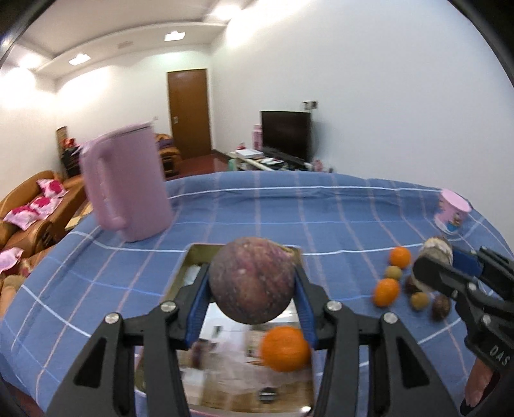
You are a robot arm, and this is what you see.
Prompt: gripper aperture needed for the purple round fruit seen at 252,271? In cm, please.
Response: About 4.4cm, judging by the image.

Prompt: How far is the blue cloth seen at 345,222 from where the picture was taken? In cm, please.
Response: About 37.1cm.

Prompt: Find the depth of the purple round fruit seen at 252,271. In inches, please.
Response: Looks like 3.5in.

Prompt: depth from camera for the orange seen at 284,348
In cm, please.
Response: Depth: 13.9cm.

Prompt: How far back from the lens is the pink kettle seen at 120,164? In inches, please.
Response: Around 10.5in.

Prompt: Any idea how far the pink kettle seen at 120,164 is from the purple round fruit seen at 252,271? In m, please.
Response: Somewhere around 0.305m.

